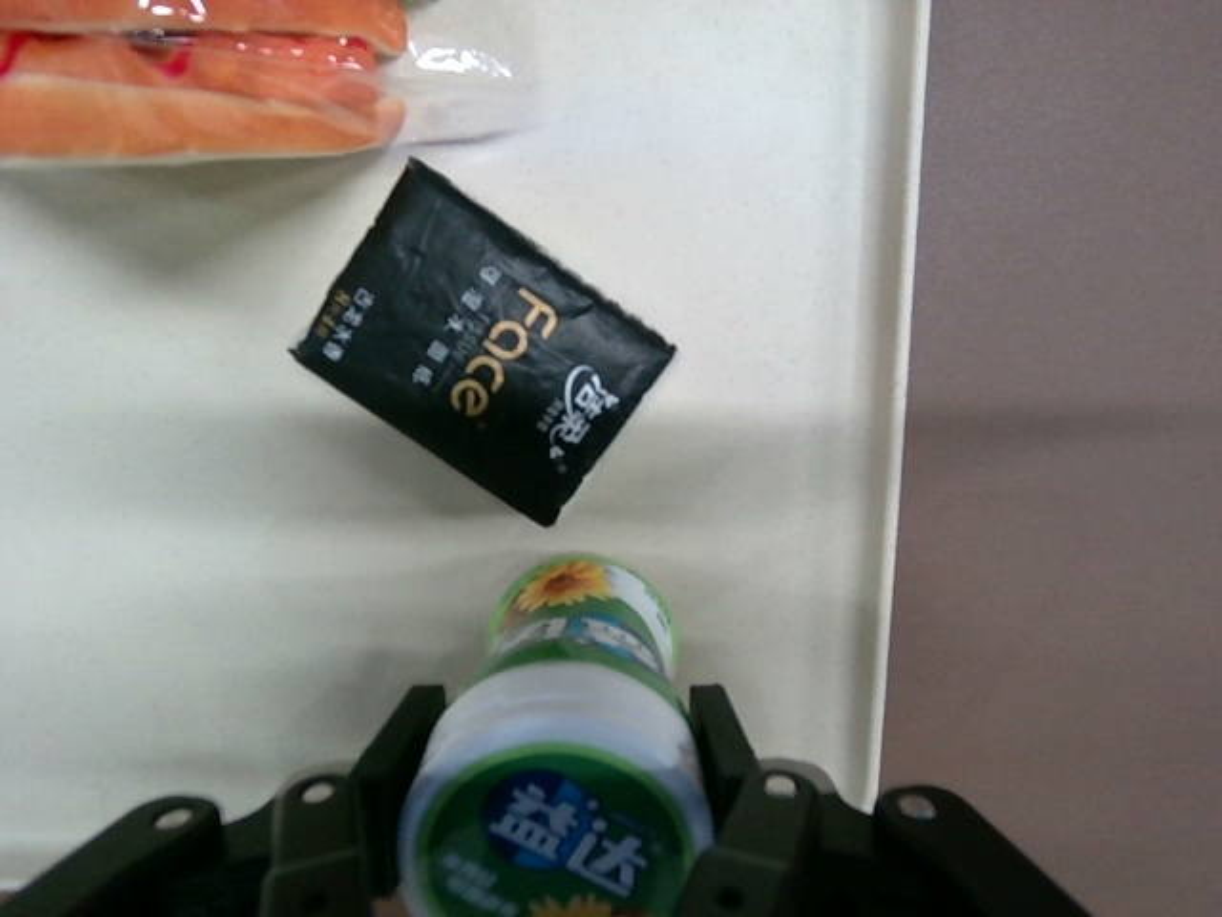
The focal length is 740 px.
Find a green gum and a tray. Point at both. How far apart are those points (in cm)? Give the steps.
Green gum: at (564, 755), depth ≈ 11.2 cm
Tray: at (193, 633), depth ≈ 21.0 cm
Offset across the image ≈ 11.4 cm
Depth offset = 21.0 - 11.2 = 9.8 cm
Distance = √(offset across the image² + depth offset²) = √(11.4² + 9.8²) = 15.0 cm
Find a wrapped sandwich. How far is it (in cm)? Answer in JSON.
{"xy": [193, 86], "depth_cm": 12.6}
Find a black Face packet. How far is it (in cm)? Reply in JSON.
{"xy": [482, 369], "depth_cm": 16.6}
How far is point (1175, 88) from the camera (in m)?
0.180
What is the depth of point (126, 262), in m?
0.190
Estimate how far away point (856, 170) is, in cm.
18.3
